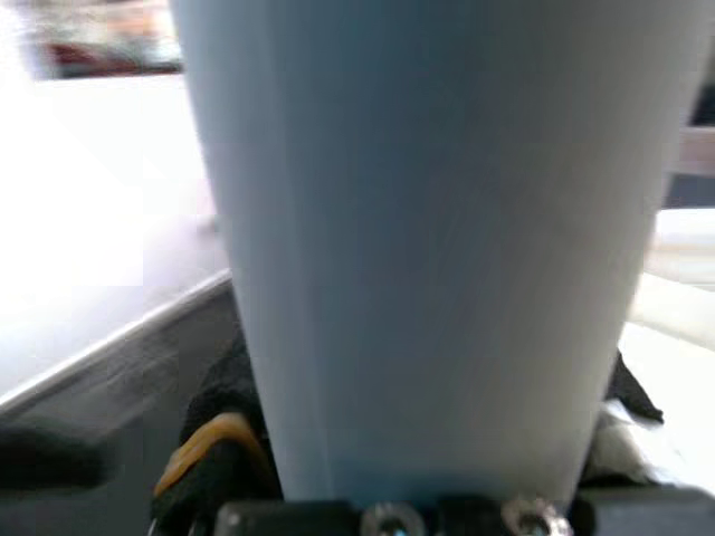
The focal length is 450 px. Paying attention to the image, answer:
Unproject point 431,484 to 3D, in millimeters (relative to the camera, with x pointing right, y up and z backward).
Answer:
(11, -32, -65)

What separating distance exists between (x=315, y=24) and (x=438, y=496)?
0.063 meters

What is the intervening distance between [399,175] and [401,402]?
30 millimetres

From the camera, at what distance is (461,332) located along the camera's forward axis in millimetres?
54

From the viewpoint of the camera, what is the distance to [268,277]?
0.059 m

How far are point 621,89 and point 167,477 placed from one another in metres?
0.081

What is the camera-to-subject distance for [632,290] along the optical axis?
0.060 m

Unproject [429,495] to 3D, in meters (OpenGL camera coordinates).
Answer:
(0.010, -0.034, -0.066)

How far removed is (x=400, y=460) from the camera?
6.4cm

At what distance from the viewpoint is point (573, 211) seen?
49 millimetres

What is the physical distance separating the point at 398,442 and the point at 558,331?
26mm

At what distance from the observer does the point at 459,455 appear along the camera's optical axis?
63mm

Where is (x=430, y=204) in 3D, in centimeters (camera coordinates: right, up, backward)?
(0.8, 0.6, -4.8)

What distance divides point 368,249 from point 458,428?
0.028 m

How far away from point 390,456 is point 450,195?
3.8 centimetres

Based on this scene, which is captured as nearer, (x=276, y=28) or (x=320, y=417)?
(x=276, y=28)

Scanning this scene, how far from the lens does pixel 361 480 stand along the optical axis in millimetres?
68

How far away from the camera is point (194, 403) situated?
0.077 metres

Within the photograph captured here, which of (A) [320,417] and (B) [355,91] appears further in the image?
(A) [320,417]

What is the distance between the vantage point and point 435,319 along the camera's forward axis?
2.09 inches
